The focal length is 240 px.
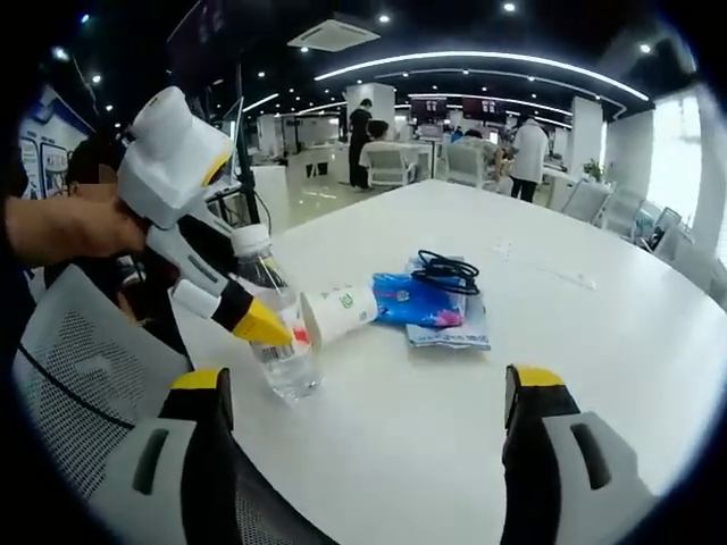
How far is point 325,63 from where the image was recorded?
12.037ft

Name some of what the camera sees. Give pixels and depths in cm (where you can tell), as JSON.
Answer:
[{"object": "tipped paper cup", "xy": [337, 312], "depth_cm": 27.2}, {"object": "bench", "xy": [591, 329]}]

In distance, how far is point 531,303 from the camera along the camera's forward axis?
0.335 metres

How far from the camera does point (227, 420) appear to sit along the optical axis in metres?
0.068

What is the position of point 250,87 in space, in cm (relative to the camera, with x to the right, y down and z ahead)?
(-273.7, -419.5, 393.8)

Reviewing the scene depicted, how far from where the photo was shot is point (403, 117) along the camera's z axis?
5171 mm

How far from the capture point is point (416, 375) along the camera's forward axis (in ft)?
0.816

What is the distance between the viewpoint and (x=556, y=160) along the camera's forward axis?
3779 millimetres

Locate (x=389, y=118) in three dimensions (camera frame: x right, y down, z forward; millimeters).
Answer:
(541, -3725, 5178)

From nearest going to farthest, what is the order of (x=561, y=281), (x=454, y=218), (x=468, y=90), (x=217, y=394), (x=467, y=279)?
(x=217, y=394)
(x=467, y=279)
(x=561, y=281)
(x=454, y=218)
(x=468, y=90)

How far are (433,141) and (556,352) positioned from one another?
3.679 metres

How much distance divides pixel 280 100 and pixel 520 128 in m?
5.661

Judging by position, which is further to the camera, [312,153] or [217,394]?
[312,153]

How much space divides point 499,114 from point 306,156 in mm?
4318

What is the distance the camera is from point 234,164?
0.529 m

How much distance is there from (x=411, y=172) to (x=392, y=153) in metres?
0.541

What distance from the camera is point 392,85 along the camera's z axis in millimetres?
4935

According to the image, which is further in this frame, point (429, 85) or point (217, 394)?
point (429, 85)
